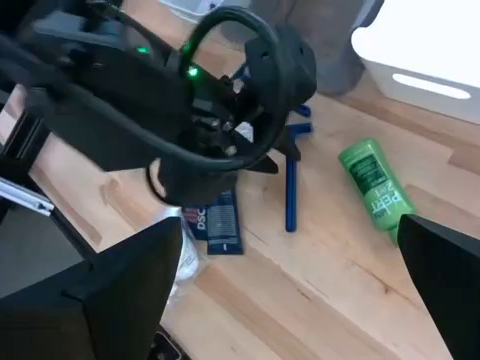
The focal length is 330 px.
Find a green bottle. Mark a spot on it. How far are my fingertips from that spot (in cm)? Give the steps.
Where the fingertips would meet: pixel (299, 233), depth ≈ 10.9 cm
Green bottle: pixel (387, 204), depth ≈ 27.5 cm
Forward = object depth - fingertip depth = 27.5 - 10.9 = 16.6 cm
Right of the fingertips ≈ 9.1 cm
Down from the fingertips ≈ 0.4 cm
Total distance = sqrt(forward^2 + right^2 + down^2) = sqrt(16.6^2 + 9.1^2 + 0.4^2) = 18.9 cm
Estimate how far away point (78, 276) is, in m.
0.066
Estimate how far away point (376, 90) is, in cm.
32.9
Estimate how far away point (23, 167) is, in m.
0.558
